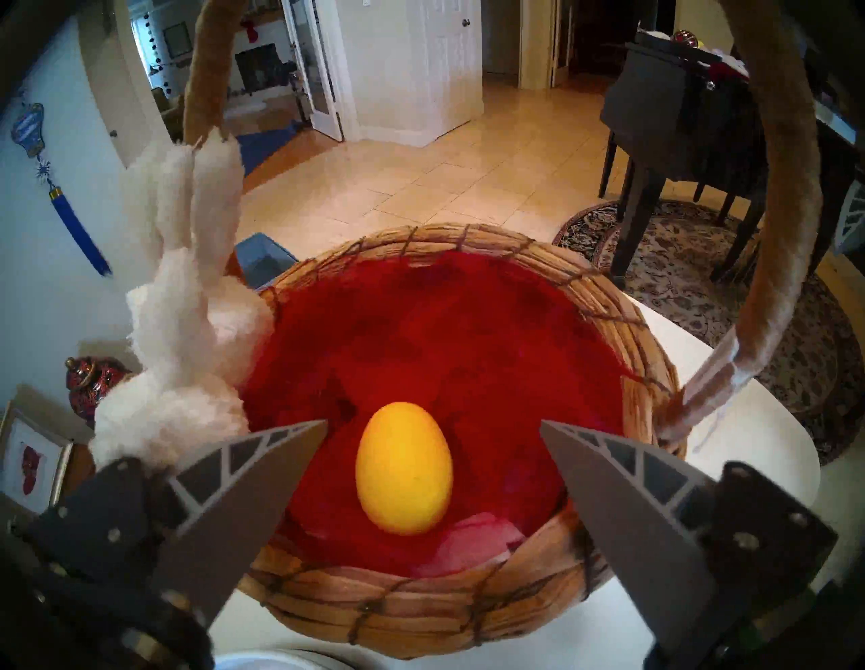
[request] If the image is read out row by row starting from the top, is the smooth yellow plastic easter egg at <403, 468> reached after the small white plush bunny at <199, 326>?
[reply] yes
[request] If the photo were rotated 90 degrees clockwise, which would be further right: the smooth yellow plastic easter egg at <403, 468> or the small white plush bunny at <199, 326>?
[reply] the small white plush bunny
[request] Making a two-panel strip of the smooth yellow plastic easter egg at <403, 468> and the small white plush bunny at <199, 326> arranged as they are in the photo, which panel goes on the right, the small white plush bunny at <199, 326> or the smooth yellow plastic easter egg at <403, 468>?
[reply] the smooth yellow plastic easter egg
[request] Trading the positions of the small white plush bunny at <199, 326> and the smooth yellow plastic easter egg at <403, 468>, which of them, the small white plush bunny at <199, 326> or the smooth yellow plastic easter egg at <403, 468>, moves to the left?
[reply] the smooth yellow plastic easter egg
